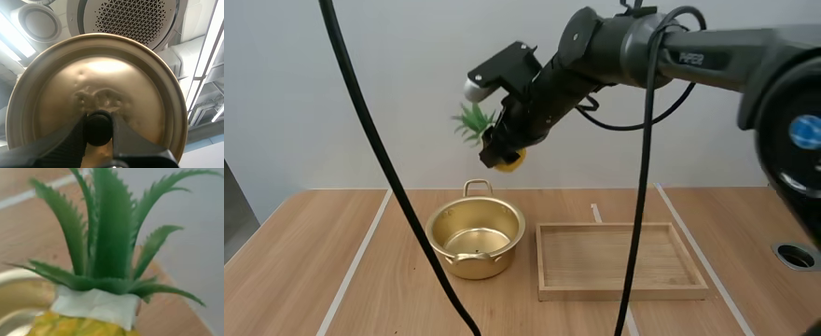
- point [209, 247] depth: 31.2 cm.
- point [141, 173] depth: 36.5 cm.
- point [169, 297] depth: 36.4 cm.
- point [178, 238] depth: 35.2 cm.
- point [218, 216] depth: 28.5 cm.
